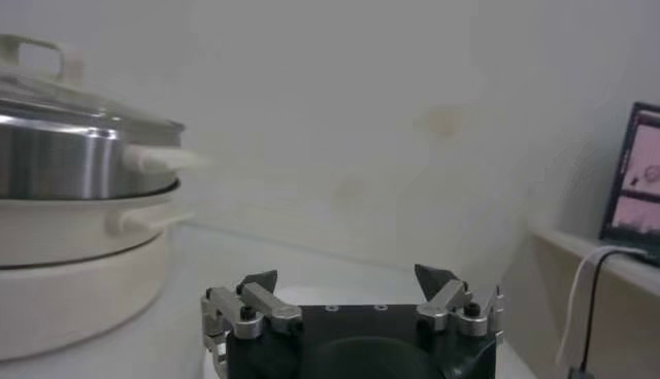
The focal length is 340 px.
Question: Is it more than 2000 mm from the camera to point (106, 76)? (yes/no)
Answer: no

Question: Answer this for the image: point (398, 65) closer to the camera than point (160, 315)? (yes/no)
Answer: no

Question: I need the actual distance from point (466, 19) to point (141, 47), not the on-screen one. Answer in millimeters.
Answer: Somewhere around 656 mm.

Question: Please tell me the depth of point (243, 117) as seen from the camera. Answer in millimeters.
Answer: Roughly 701 mm from the viewpoint.

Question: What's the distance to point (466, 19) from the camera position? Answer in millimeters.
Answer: Roughly 674 mm from the viewpoint.

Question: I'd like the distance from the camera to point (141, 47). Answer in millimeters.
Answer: Roughly 679 mm.

